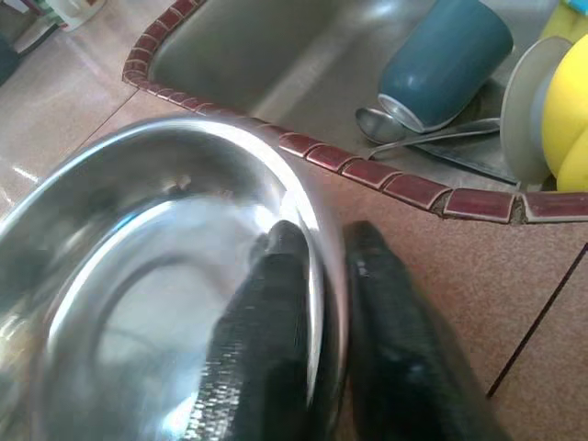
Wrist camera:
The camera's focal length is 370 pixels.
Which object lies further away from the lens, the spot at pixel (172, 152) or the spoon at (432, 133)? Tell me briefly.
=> Looks like the spoon at (432, 133).
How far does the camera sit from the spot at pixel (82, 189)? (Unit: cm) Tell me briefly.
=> Maybe 15.6 cm.
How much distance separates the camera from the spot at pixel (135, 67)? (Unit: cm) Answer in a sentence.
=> It's 32.2 cm away.
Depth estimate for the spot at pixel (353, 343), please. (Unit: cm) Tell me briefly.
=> 7.0 cm from the camera.
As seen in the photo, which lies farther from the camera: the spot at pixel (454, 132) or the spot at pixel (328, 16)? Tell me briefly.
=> Farther: the spot at pixel (328, 16)
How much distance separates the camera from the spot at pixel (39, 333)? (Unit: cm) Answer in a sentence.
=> The camera is 15.5 cm from the spot at pixel (39, 333).
